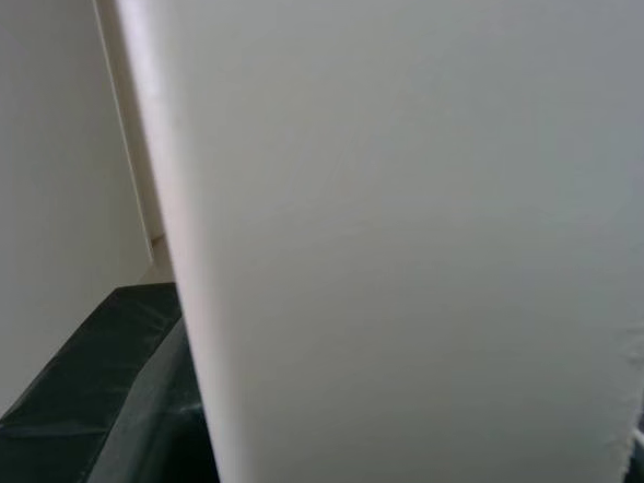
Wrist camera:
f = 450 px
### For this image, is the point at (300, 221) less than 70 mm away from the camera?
Yes.

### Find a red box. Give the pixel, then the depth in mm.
I can't tell, because I don't see any red box.

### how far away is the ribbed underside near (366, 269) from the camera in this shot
I'd need a view that shows the ribbed underside, and this one doesn't.

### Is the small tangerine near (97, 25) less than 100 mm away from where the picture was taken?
I don't see the small tangerine anywhere in the frame.

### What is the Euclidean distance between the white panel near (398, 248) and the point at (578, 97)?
About 21 mm.

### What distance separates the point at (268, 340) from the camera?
Somewhere near 48 mm.

